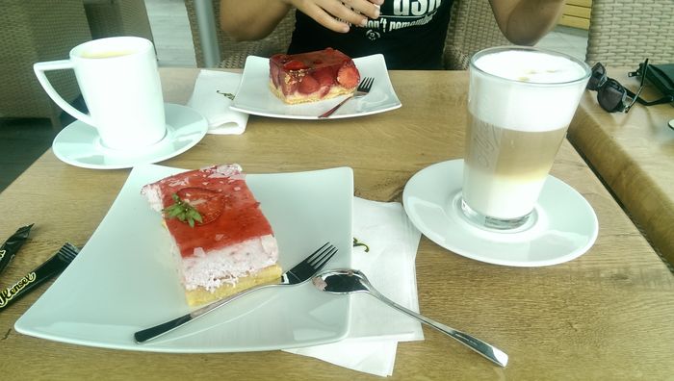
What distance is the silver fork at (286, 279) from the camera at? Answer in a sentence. Looking through the camera, the silver fork at (286, 279) is about 42 centimetres away.
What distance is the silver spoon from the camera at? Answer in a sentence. Looking through the camera, the silver spoon is about 42 centimetres away.
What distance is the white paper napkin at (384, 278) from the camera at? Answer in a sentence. Looking through the camera, the white paper napkin at (384, 278) is about 45 centimetres away.
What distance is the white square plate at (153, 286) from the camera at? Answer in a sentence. Looking through the camera, the white square plate at (153, 286) is about 42 centimetres away.
